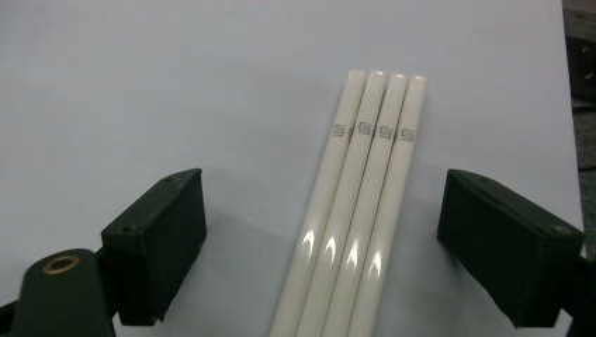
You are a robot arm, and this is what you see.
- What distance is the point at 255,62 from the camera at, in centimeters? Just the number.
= 13.7
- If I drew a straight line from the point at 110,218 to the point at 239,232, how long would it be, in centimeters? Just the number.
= 4.5
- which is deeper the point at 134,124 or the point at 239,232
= point at 134,124
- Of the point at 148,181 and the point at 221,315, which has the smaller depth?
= point at 221,315
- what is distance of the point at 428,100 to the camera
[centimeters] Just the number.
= 12.8
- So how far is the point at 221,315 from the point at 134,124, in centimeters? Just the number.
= 8.1
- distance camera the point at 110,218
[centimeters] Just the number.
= 10.4
